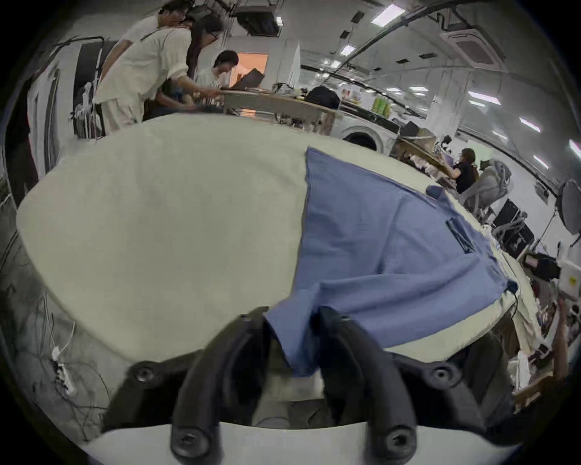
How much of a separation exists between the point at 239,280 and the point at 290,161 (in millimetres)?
273

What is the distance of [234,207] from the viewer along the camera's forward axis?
0.602ft

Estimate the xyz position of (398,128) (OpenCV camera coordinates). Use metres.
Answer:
(0.925, -0.897, 1.118)

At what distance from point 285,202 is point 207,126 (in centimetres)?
47.6

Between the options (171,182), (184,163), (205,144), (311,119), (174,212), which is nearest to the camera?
(174,212)

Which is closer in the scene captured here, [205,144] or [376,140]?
[205,144]

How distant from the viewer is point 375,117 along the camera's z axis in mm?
1084

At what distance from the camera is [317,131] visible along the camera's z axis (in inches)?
49.33

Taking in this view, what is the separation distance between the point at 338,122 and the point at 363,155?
0.717 meters

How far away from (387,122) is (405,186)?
116.1 centimetres

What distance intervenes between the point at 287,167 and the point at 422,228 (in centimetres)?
26.4

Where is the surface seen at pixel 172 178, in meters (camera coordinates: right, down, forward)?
(-0.168, -0.078, 0.199)

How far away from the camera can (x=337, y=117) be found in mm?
1123

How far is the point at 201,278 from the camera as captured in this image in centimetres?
11.8

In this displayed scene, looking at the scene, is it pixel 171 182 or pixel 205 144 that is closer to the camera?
pixel 171 182

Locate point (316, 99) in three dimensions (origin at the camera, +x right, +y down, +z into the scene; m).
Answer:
(0.186, -0.977, 1.004)

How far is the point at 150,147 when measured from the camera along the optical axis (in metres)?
0.267

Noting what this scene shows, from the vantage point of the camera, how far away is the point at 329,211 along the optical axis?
209mm

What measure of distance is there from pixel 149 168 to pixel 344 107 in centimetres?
138.0

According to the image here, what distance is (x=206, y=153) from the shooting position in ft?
0.910

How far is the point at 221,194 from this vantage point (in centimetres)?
19.6

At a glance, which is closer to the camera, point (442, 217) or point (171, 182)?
point (171, 182)

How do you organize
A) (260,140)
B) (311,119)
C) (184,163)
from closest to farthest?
(184,163), (260,140), (311,119)
